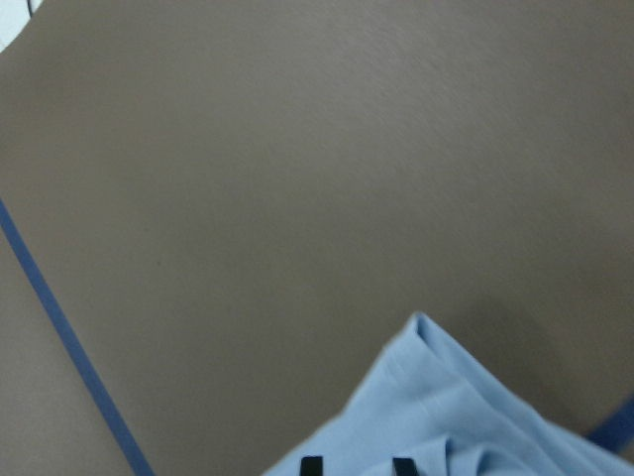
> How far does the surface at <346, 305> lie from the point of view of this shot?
21 centimeters
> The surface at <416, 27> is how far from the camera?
21 centimeters
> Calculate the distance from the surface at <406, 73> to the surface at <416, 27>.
2 centimeters
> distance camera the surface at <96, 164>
28 centimeters
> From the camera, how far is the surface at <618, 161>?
18 centimeters
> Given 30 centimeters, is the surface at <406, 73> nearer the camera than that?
Yes
